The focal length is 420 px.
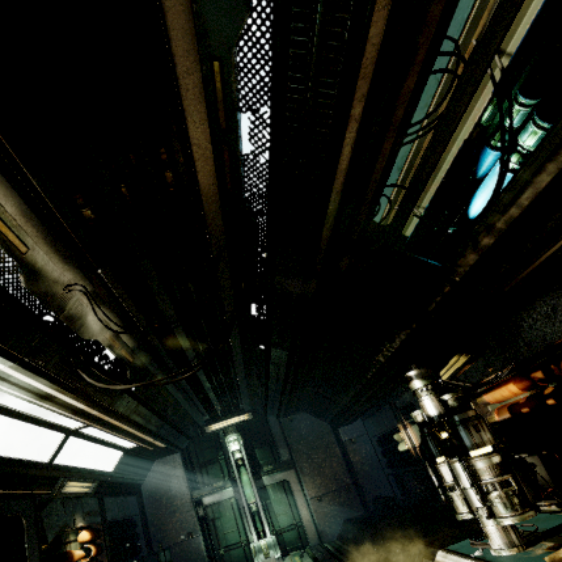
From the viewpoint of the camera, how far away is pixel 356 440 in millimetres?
14335

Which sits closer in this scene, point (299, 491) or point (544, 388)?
point (544, 388)

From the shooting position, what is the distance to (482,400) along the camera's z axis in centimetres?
765

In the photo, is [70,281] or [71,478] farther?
[71,478]

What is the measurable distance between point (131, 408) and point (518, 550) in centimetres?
652

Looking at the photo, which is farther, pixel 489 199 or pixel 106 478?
pixel 106 478

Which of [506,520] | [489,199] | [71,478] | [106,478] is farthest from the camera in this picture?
[106,478]

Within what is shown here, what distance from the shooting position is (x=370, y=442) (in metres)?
14.3

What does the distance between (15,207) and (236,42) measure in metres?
2.25

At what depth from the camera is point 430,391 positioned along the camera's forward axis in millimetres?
5990

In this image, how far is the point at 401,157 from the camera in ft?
17.0

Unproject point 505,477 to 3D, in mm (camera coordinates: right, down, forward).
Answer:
(2532, 2277, 4975)

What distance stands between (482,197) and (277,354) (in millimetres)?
4663

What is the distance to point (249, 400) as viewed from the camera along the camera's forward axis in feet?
43.0

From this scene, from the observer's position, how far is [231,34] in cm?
280

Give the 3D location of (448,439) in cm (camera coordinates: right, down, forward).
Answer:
(204, 198, 532)

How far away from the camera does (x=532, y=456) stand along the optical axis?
6877mm

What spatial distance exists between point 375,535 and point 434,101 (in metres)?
8.99

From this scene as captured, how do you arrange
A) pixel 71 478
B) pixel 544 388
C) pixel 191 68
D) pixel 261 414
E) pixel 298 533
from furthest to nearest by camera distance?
pixel 261 414
pixel 298 533
pixel 71 478
pixel 544 388
pixel 191 68

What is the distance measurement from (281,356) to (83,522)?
233 inches

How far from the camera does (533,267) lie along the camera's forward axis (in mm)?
4697

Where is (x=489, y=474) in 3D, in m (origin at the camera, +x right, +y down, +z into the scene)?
(2.40, 2.29, 5.04)

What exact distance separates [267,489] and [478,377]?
8.86 meters
